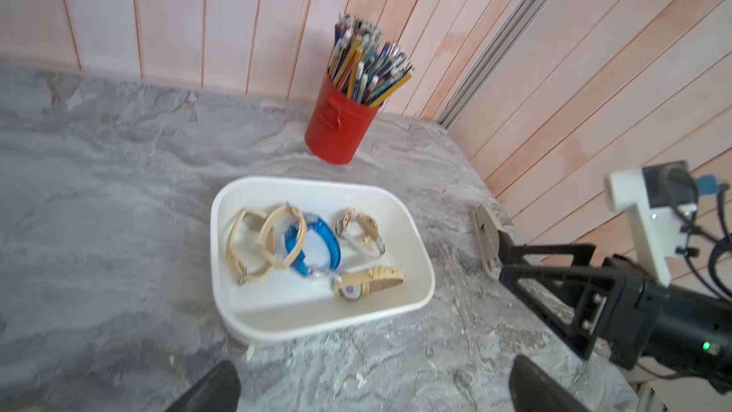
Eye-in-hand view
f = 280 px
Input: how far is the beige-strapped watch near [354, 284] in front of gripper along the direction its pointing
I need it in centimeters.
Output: 21.0 centimetres
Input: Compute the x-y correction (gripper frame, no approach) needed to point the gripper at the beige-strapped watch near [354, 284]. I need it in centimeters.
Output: Left: 2.4 centimetres / down: 14.2 centimetres
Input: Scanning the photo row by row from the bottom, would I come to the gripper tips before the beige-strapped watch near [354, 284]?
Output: Yes
